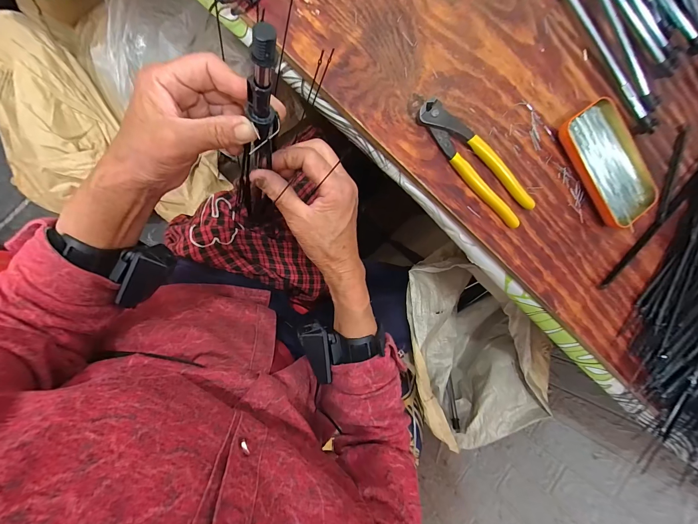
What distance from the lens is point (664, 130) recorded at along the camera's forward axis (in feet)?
1.24

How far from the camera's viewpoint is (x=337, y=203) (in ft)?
0.89

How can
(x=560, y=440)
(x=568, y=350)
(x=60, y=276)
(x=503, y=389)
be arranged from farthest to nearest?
(x=560, y=440) → (x=503, y=389) → (x=568, y=350) → (x=60, y=276)

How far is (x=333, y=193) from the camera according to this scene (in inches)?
10.55

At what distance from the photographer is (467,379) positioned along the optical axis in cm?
68.3

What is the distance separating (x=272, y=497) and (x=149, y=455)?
3.39 inches

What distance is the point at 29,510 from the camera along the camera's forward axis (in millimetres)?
125

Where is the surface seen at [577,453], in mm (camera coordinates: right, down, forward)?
(503, 421, 654)

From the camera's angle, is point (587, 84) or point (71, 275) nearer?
point (71, 275)

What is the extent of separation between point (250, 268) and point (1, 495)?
0.33m

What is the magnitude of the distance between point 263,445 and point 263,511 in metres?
0.05

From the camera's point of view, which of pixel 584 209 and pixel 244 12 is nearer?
pixel 244 12

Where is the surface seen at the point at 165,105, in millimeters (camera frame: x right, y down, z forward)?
(-136, -116, 220)

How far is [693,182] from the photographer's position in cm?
37.9

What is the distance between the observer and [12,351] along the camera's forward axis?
0.23 meters

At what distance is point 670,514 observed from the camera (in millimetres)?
495

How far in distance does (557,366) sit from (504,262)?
645 mm

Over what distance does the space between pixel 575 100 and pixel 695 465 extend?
524 millimetres

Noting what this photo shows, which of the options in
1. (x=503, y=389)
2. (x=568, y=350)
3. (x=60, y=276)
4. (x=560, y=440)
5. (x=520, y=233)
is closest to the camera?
(x=60, y=276)

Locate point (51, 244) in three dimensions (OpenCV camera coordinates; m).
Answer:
(-0.247, -0.015, 0.246)

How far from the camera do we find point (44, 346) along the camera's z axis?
0.813 feet

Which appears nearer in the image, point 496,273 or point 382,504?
point 382,504

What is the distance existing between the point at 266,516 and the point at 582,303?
39.5cm
